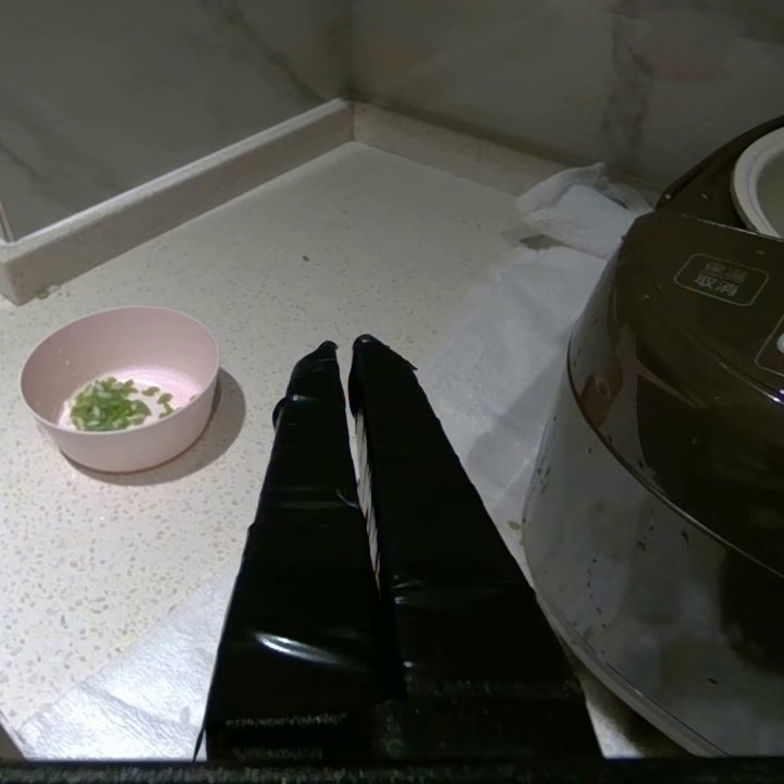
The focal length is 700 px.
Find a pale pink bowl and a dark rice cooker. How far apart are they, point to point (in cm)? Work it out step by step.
Pale pink bowl: at (123, 435), depth: about 37.8 cm
Dark rice cooker: at (742, 458), depth: about 17.6 cm
Offset in the image plane: about 20.5 cm
Depth offset = 37.8 - 17.6 = 20.2 cm
Distance = sqrt(offset in the image plane^2 + depth offset^2) = sqrt(20.5^2 + 20.2^2) = 28.8 cm
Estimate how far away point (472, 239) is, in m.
0.600
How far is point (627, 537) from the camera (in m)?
0.221
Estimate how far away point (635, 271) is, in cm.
21.4
